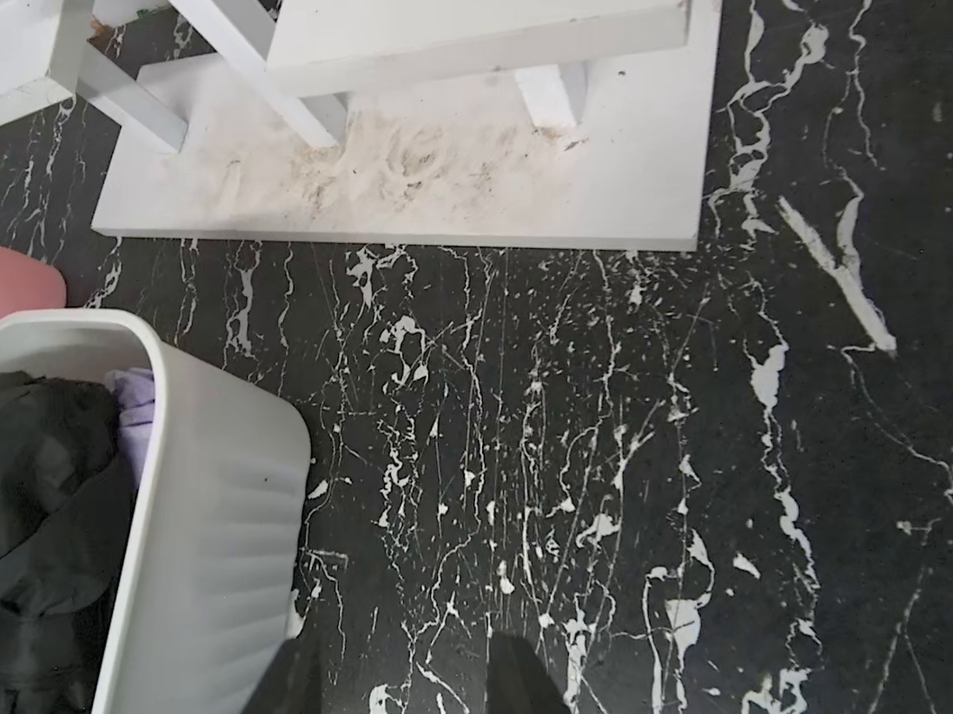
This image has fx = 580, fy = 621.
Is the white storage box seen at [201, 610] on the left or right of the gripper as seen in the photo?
left
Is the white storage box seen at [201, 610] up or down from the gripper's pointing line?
down
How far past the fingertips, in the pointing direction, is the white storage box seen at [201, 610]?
11.8 cm
